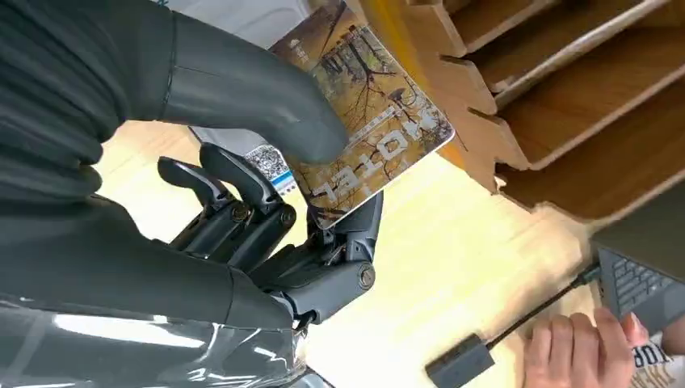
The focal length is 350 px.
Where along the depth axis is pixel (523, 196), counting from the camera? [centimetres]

~16.6 centimetres

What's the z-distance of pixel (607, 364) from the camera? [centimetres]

~32.4 centimetres

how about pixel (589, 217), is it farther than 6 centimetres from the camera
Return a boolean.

true

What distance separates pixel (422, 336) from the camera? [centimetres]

~36.5 centimetres

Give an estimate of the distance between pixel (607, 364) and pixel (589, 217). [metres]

~0.278 metres

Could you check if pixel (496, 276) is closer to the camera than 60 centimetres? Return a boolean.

true

